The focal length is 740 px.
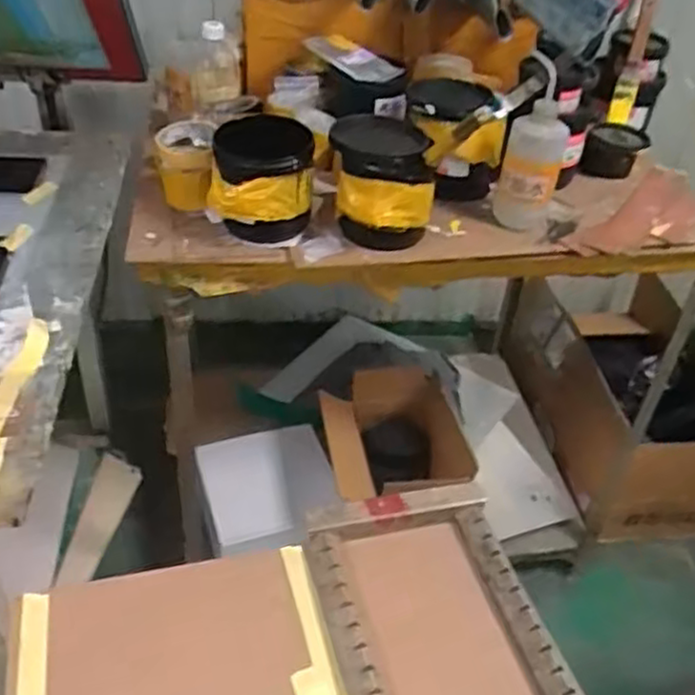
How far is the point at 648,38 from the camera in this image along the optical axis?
1.213 meters

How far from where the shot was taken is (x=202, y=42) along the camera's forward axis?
3.575 ft

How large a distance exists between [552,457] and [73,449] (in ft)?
3.668

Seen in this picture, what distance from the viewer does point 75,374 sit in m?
1.584

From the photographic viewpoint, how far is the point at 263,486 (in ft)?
5.066

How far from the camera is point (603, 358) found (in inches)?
71.82

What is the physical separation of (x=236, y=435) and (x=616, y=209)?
0.868 metres

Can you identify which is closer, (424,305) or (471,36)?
(471,36)

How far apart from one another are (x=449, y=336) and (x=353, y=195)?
1461mm

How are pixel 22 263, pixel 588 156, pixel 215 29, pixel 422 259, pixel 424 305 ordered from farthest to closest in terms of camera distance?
pixel 424 305
pixel 588 156
pixel 215 29
pixel 422 259
pixel 22 263

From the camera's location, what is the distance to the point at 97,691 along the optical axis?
565mm

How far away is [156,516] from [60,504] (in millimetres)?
320

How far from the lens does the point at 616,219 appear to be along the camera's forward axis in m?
1.086

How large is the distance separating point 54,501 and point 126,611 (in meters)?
1.020

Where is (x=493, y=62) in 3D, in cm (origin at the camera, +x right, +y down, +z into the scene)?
(27.3, -53.5, 139.6)

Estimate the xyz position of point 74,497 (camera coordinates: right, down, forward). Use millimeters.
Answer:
(-564, 311, 1540)

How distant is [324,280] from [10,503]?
0.497 meters

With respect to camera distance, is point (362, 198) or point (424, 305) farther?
point (424, 305)

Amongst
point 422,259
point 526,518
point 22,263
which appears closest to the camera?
point 22,263

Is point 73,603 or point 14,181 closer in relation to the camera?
point 73,603

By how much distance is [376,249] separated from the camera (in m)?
0.971

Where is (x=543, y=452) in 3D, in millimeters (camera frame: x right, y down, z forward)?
(471, 253, 1786)

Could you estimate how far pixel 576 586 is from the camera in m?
1.558
